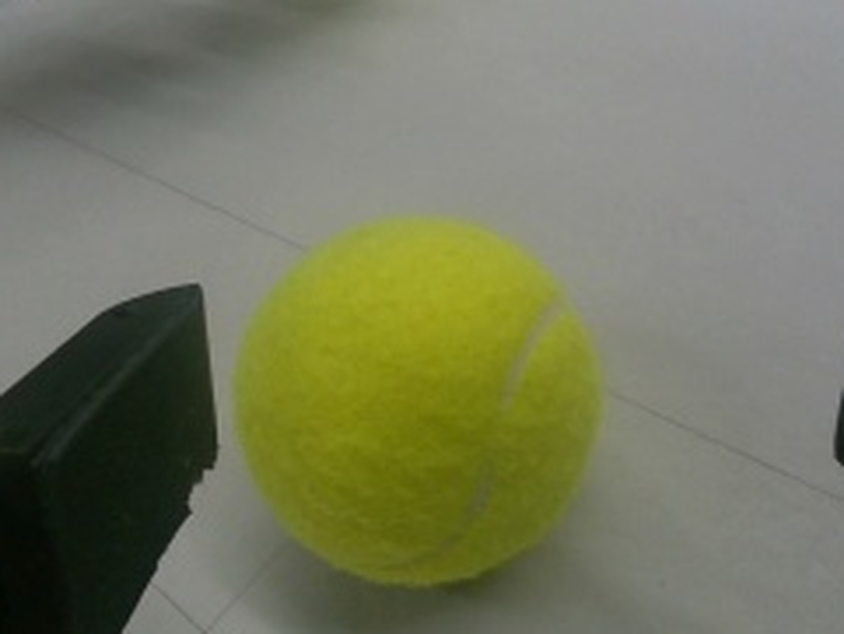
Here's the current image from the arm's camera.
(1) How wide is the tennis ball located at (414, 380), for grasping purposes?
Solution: 6.4 centimeters.
